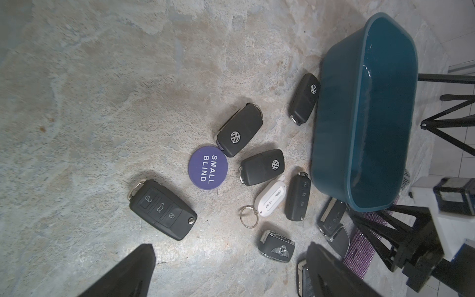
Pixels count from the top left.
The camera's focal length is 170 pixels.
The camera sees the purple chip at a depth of 19 cm.
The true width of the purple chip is 5 cm.
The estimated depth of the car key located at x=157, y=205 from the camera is 16 cm.
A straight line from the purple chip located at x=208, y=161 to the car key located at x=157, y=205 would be 7 cm long.
